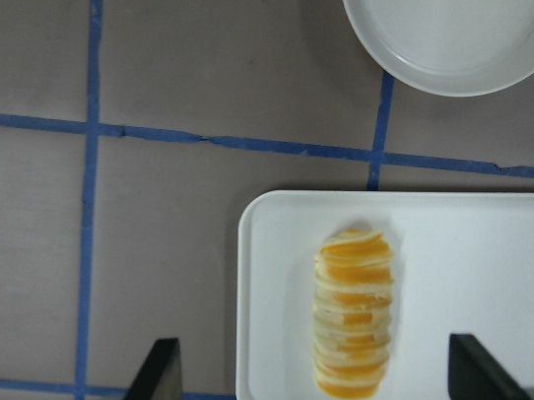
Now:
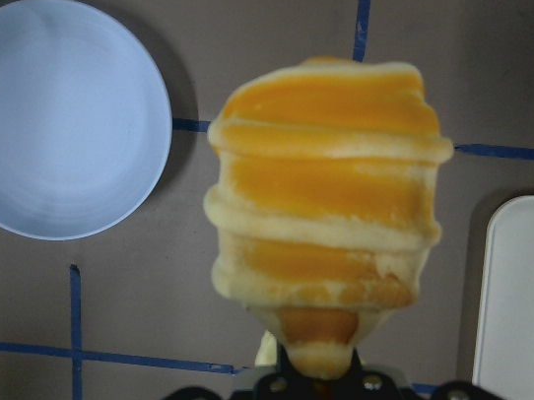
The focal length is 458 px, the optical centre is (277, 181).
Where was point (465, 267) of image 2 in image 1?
[225, 266]
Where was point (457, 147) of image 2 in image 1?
[206, 139]
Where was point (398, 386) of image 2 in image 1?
on the gripper
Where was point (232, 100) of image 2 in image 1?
moved
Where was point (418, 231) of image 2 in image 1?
moved
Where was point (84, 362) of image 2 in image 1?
out of view
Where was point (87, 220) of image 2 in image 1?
out of view
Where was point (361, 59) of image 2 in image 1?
[97, 42]
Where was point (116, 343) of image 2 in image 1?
out of view
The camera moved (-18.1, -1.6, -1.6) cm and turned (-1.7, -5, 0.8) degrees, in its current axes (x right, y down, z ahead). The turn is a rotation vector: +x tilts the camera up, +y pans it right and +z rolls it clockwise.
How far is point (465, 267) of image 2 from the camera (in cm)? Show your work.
Match in image 1: (225, 266)
Lens distortion: small
Without the rotation = (225, 266) rotated by (1.7, 5, -0.8) degrees = (266, 252)
Shift in x = 266 - 465 = -199 px
Pixels from centre = 266 - 277 = -11 px
Depth = (focal length · move right - pixels from centre · move ahead) / shift = (458 · (-18.1) - (-11) · (-1.6)) / (-199) = (-8289.8 - 17.6) / (-199) = -8307.4 / (-199) = 41.7 cm
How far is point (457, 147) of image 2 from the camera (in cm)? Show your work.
Match in image 1: (206, 139)
Lens distortion: small
Without the rotation = (206, 139) rotated by (1.7, 5, -0.8) degrees = (246, 126)
Shift in x = 246 - 457 = -211 px
Pixels from centre = 246 - 277 = -31 px
Depth = (focal length · move right - pixels from centre · move ahead) / shift = (458 · (-18.1) - (-31) · (-1.6)) / (-211) = (-8289.8 - 49.6) / (-211) = -8339.4 / (-211) = 39.5 cm
